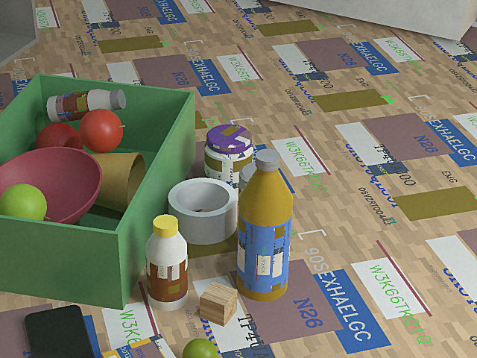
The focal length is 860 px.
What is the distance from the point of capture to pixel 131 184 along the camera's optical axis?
4.228ft

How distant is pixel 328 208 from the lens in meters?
1.289

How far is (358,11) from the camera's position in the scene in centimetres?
185.7

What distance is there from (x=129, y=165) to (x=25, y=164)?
0.151 meters

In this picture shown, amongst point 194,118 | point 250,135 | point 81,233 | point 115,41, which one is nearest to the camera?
point 81,233

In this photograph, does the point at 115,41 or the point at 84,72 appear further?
the point at 115,41

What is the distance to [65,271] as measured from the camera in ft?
3.528

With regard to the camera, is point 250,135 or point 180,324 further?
point 250,135

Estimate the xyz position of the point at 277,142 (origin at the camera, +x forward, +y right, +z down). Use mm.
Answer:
(1447, 66, -61)

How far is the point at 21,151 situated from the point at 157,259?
1.328ft

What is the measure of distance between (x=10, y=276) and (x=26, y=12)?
2.596 feet

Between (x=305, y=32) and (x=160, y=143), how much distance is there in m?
0.574

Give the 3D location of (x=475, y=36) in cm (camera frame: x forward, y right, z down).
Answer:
(183.5, 50.4, -30.3)

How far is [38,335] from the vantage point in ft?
3.407

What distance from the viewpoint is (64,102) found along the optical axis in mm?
1316

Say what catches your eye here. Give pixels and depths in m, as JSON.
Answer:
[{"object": "bottle", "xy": [264, 230], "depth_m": 1.049}]

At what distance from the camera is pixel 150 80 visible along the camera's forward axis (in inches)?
64.25

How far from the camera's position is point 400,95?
160.0 cm
